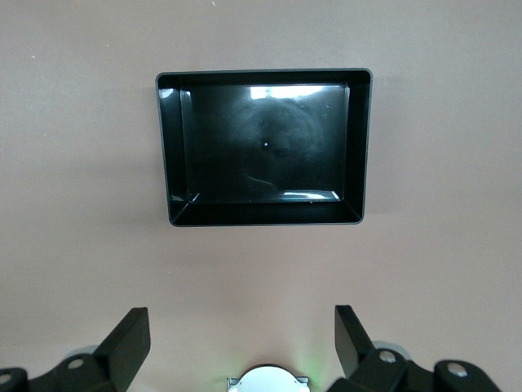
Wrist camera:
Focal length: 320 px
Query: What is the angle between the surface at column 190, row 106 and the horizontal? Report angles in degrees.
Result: around 1°
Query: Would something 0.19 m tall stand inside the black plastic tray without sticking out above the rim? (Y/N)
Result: N
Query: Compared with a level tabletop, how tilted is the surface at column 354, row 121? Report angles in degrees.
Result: around 84°
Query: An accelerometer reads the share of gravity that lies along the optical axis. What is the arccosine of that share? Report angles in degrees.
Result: around 15°
